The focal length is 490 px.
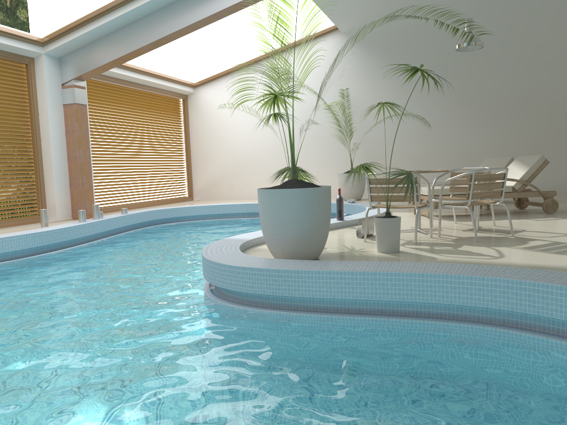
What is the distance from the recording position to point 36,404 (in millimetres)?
2342

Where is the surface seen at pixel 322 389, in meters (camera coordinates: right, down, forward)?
(0.19, 0.86, 2.37)

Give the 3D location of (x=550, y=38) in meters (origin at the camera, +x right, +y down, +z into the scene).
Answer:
(5.85, -3.82, 10.78)

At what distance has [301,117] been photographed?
1287 centimetres

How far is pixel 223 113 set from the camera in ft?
44.7

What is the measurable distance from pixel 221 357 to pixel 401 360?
3.32 feet

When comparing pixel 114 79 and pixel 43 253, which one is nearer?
pixel 43 253

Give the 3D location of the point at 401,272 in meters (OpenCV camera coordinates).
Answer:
(0.81, 0.41, 3.35)

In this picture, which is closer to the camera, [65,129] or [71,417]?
[71,417]

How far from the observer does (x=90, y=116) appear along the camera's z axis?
10.7 metres

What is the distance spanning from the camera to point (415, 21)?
1169 centimetres

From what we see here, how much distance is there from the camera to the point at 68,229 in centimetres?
740

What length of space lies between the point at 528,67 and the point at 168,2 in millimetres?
7908

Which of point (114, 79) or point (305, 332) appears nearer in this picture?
point (305, 332)

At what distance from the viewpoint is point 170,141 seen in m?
13.5

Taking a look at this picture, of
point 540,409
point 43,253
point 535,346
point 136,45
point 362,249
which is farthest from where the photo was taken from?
point 136,45

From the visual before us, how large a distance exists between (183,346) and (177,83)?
11047mm

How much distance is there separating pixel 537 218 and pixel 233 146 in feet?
28.4

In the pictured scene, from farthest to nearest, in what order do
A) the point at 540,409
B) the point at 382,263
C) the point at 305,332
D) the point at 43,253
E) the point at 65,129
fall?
the point at 65,129 → the point at 43,253 → the point at 382,263 → the point at 305,332 → the point at 540,409

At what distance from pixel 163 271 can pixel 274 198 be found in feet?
6.41

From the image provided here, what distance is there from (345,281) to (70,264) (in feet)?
13.1

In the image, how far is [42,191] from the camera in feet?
29.9

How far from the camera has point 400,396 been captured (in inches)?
89.3
